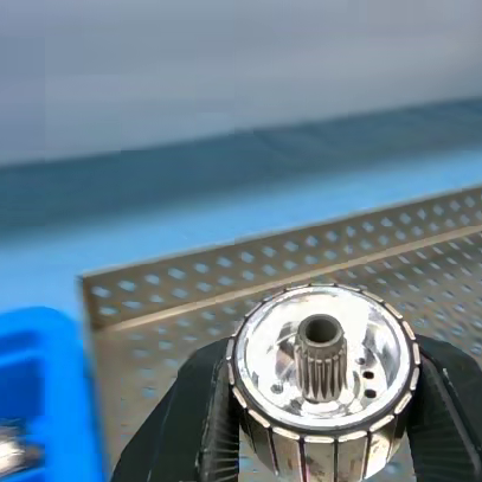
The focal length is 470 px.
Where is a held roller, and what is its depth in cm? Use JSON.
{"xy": [322, 385], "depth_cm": 8.0}
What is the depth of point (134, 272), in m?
0.292
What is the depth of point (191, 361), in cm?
8.5
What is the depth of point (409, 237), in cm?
36.7
